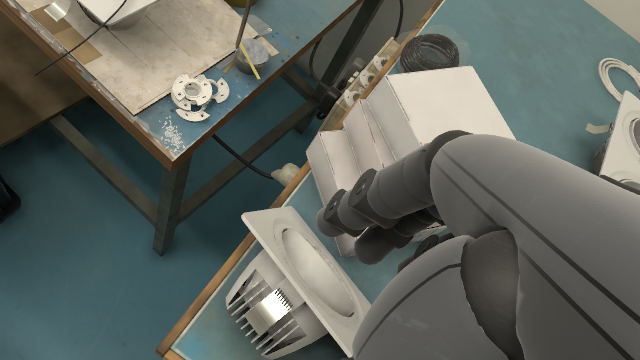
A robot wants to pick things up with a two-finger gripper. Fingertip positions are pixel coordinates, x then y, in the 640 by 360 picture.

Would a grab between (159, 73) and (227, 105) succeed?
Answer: Yes

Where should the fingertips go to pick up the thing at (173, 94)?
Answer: [[157, 77], [224, 108]]

